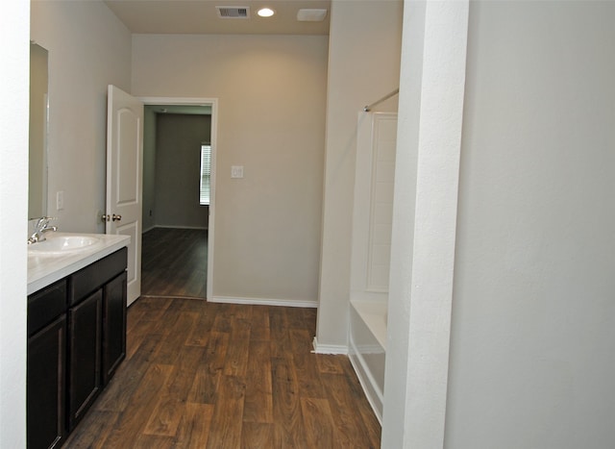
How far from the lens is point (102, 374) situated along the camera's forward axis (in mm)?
2352

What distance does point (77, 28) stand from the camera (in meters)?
3.12

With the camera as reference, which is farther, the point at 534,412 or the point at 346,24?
the point at 346,24

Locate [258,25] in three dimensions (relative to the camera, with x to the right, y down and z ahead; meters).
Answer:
(-0.44, -1.82, 3.95)

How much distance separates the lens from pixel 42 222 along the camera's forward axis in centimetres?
248

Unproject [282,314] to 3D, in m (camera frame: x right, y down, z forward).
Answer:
(-0.24, 0.86, 4.10)

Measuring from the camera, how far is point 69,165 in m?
3.08

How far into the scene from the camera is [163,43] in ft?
13.8

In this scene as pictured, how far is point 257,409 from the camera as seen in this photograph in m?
2.37

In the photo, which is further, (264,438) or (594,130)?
(264,438)

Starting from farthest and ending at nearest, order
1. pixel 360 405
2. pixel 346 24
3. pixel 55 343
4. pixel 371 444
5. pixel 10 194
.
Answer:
pixel 346 24
pixel 360 405
pixel 371 444
pixel 55 343
pixel 10 194

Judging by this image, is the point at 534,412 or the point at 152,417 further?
the point at 152,417

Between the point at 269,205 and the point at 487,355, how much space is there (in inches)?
133

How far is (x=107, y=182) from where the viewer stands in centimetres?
359

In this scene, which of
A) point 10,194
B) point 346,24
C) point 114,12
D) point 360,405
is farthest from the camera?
point 114,12

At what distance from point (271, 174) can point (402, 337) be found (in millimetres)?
3372

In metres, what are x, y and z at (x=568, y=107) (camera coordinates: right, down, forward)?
(0.66, -0.30, 1.10)

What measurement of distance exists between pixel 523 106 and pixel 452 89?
0.22 m

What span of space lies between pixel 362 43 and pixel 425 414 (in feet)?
8.79

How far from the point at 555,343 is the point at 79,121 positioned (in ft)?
10.8

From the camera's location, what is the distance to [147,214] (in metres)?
9.10

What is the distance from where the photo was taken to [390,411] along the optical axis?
1.17 metres

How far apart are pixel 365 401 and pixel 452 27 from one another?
212cm
